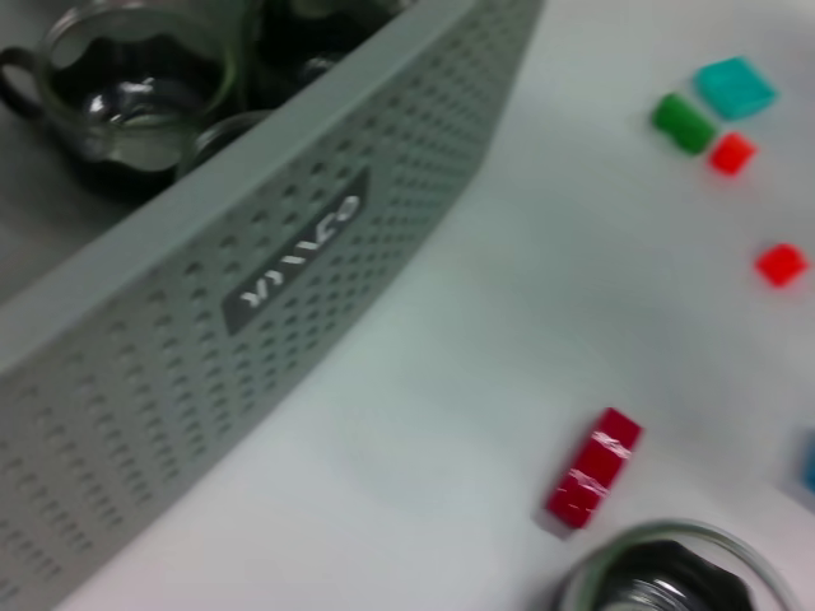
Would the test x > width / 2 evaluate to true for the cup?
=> no
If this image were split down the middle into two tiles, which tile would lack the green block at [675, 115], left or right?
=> left
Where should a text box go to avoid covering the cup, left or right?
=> right
